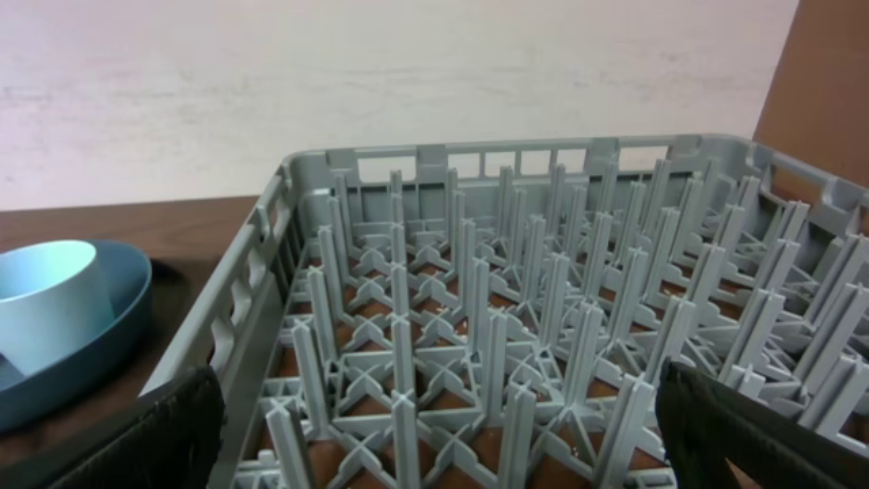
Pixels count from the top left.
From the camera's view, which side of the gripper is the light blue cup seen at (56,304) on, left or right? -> left
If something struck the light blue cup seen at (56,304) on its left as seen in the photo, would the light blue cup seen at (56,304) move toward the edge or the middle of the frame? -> the middle
